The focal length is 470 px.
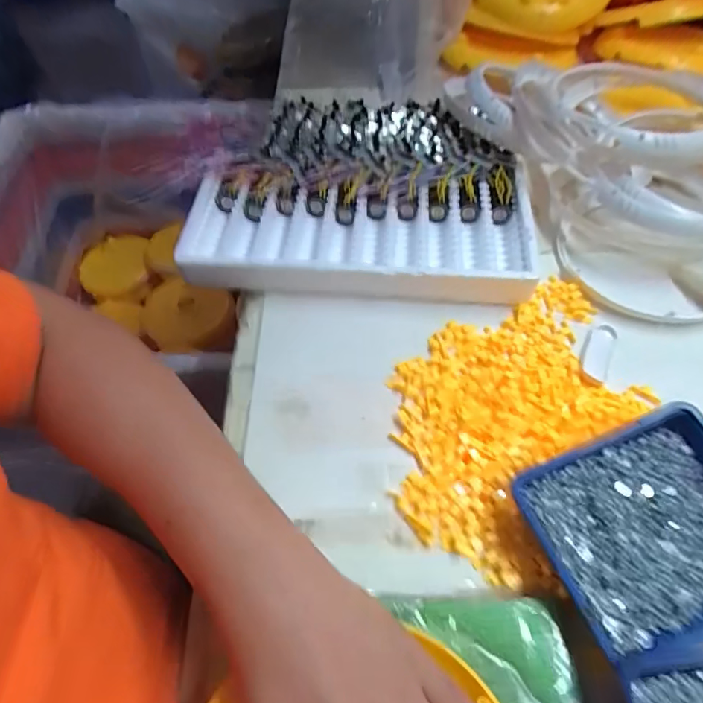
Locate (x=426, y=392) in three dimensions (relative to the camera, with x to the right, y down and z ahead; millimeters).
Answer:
(64, 35, 400)

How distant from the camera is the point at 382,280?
1.455ft

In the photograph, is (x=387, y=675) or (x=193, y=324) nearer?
(x=387, y=675)

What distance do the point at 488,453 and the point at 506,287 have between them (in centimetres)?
16.0

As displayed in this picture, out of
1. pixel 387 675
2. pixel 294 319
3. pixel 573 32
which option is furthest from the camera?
pixel 573 32

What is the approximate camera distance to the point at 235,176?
0.529 m

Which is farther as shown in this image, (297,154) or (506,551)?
(297,154)

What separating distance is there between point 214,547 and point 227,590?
22 millimetres

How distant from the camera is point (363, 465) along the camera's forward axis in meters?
0.373

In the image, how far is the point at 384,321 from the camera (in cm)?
45.5

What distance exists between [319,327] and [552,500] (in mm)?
250

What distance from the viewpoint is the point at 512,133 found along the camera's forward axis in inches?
19.64

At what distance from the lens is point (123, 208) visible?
1076 mm

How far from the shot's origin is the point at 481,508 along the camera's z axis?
1.122 ft

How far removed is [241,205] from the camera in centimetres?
50.9

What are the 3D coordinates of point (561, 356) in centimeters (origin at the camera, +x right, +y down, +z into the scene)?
(18.7, 0.4, 41.9)

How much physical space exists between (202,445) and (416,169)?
15.12 inches

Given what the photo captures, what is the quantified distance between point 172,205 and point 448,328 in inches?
33.49

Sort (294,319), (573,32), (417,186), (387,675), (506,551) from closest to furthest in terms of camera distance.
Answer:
(387,675)
(506,551)
(294,319)
(417,186)
(573,32)

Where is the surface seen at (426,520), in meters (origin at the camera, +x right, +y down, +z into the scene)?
(0.055, 0.124, 0.346)

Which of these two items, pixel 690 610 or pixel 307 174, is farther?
pixel 307 174

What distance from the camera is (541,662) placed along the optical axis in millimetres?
286

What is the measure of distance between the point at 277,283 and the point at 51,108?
84.5 cm
